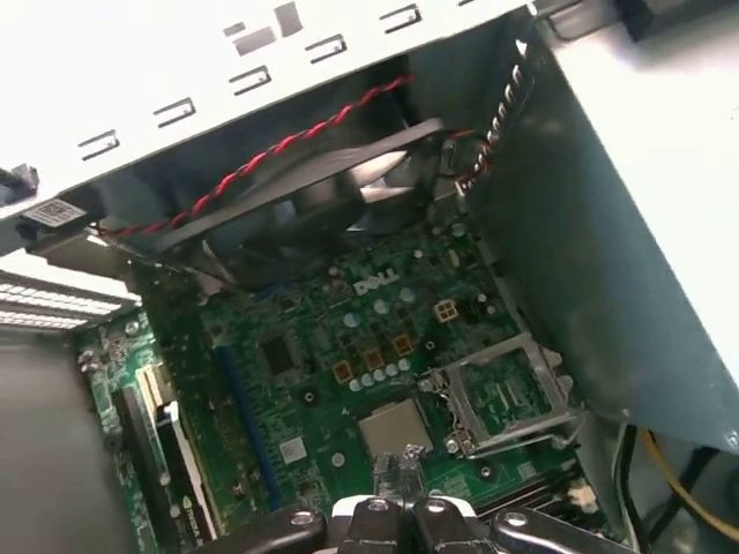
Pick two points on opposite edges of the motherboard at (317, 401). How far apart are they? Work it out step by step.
True span ≈ 25.3 cm
Edge pixels: (105, 435), (559, 363)
Span in pixels = √((559 − 105)² + (435 − 363)²) = 460 px
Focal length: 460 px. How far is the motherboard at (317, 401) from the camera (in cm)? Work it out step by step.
Depth = focal length × true span / span in pixels = 460 × 25.3 / 460 = 25.3 cm
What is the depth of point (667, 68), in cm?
13.3
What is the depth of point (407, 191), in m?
0.197
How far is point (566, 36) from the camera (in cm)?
13.7
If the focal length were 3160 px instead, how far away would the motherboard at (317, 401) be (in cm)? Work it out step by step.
Depth = focal length × true span / span in pixels = 3160 × 25.3 / 460 = 173.8 cm
